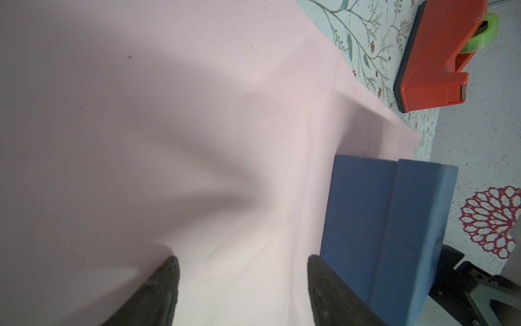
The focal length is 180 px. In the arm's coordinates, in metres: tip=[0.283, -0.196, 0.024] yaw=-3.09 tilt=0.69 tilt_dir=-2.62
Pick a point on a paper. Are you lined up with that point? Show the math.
Paper: at (181, 113)
Where the gripper would land if it went straight down: (220, 242)
Error right in the picture ≈ -0.020 m
Error up in the picture ≈ 0.072 m
Picture right, in the arm's axes = (cos(yaw), sin(yaw)) = (cos(-3.09), sin(-3.09)) = (-0.999, -0.052)
Picture up, in the arm's axes = (-sin(yaw), cos(yaw)) = (0.052, -0.999)
Move = error right × picture right + error up × picture up = -0.020 × (-0.999, -0.052) + 0.072 × (0.052, -0.999) = (0.024, -0.071) m
Goal = tip + move = (0.283, -0.196) + (0.024, -0.071) = (0.307, -0.267) m
Distance to move = √(0.024² + (-0.071)²) = 0.075 m
Lined up (within 0.02 m)? 0.075 ≥ 0.02, so no
